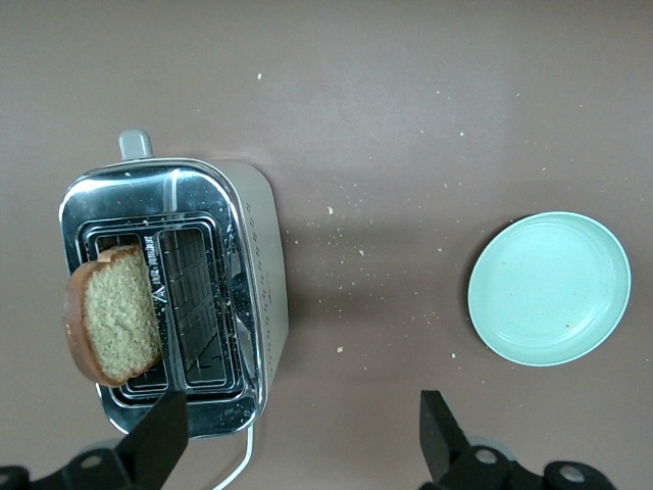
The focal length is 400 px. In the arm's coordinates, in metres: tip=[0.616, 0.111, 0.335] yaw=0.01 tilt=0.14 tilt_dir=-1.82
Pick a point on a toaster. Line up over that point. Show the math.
Toaster: at (200, 218)
Where the gripper would land: (331, 238)
Offset right in the picture ≈ -0.096 m
Offset up in the picture ≈ 0.053 m
Picture right, in the arm's axes = (cos(yaw), sin(yaw)) = (cos(0.01), sin(0.01)) = (1.000, 0.010)
Picture up, in the arm's axes = (-sin(yaw), cos(yaw)) = (-0.010, 1.000)
Move = offset right × picture right + offset up × picture up = -0.096 × (1.000, 0.010) + 0.053 × (-0.010, 1.000) = (-0.097, 0.052) m
Goal = tip + move = (0.616, 0.111) + (-0.097, 0.052) = (0.519, 0.163) m
Length of the move = √((-0.097)² + 0.052²) = 0.110 m
Already lined up (within 0.02 m)? 0.110 ≥ 0.02, so no
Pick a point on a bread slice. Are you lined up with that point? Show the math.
Bread slice: at (112, 329)
Where the gripper would land: (331, 238)
Offset right in the picture ≈ -0.163 m
Offset up in the picture ≈ -0.028 m
Picture right, in the arm's axes = (cos(yaw), sin(yaw)) = (cos(0.01), sin(0.01)) = (1.000, 0.010)
Picture up, in the arm's axes = (-sin(yaw), cos(yaw)) = (-0.010, 1.000)
Move = offset right × picture right + offset up × picture up = -0.163 × (1.000, 0.010) + (-0.028) × (-0.010, 1.000) = (-0.163, -0.030) m
Goal = tip + move = (0.616, 0.111) + (-0.163, -0.030) = (0.453, 0.081) m
Length of the move = √((-0.163)² + (-0.030)²) = 0.166 m
Lined up (within 0.02 m)? 0.166 ≥ 0.02, so no
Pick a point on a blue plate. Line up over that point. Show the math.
Blue plate: at (549, 291)
Where the gripper would land: (331, 238)
Offset right in the picture ≈ 0.278 m
Offset up in the picture ≈ -0.072 m
Picture right, in the arm's axes = (cos(yaw), sin(yaw)) = (cos(0.01), sin(0.01)) = (1.000, 0.010)
Picture up, in the arm's axes = (-sin(yaw), cos(yaw)) = (-0.010, 1.000)
Move = offset right × picture right + offset up × picture up = 0.278 × (1.000, 0.010) + (-0.072) × (-0.010, 1.000) = (0.279, -0.069) m
Goal = tip + move = (0.616, 0.111) + (0.279, -0.069) = (0.895, 0.042) m
Length of the move = √(0.279² + (-0.069)²) = 0.287 m
Already lined up (within 0.02 m)? 0.287 ≥ 0.02, so no
